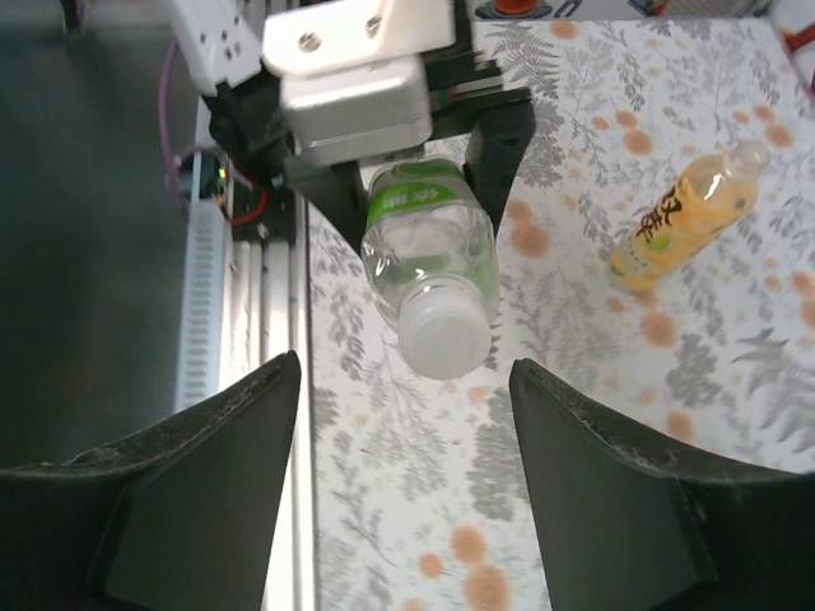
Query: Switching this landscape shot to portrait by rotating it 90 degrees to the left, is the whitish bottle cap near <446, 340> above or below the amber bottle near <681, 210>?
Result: Below
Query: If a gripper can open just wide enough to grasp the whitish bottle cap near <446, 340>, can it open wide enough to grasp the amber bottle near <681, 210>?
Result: No
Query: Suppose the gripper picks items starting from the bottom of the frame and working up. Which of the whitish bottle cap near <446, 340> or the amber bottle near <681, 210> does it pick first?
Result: The whitish bottle cap
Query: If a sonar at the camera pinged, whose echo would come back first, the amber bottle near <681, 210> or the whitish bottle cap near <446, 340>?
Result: The whitish bottle cap
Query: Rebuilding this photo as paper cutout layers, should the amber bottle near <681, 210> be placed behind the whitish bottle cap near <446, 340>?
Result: Yes
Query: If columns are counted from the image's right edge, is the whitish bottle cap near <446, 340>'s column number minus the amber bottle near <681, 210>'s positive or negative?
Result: Positive
